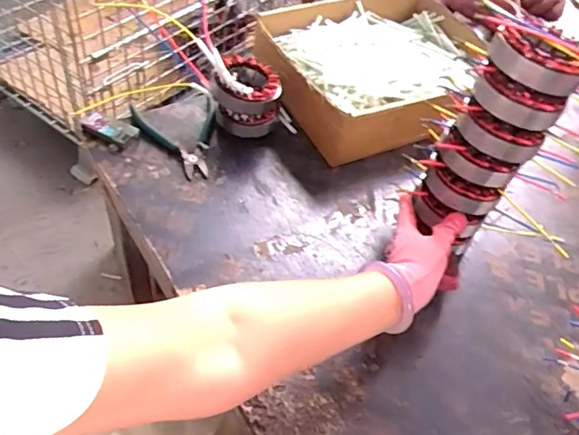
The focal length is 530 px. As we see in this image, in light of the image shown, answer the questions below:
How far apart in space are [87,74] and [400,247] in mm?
933

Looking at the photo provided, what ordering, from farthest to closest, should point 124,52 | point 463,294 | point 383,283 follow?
point 124,52
point 463,294
point 383,283

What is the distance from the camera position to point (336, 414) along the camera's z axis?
505 millimetres

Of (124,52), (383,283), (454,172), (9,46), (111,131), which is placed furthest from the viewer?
(9,46)

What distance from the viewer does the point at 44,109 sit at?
134.6 cm

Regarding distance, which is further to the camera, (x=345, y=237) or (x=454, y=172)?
(x=345, y=237)

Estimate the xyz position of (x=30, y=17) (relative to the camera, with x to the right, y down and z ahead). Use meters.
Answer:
(-0.683, -0.527, 1.395)

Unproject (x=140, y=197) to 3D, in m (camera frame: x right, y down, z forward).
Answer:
(-0.180, -0.024, 0.636)

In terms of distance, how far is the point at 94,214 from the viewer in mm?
1334

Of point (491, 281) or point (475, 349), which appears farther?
point (491, 281)

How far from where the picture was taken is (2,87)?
1407 mm

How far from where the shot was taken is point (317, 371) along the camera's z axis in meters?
0.529

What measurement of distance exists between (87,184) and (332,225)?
0.926 meters

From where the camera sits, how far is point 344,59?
0.742 meters

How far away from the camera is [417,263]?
507 mm

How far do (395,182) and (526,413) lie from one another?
0.317m

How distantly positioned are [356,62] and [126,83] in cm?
71.2

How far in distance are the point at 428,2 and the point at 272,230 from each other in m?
0.505

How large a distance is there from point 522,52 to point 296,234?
1.006 ft

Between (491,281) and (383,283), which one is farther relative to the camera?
(491,281)

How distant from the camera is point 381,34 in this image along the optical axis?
2.676 feet

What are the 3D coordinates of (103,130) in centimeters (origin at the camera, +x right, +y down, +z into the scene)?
(-24.1, -11.2, 68.6)

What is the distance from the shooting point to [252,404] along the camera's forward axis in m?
0.497
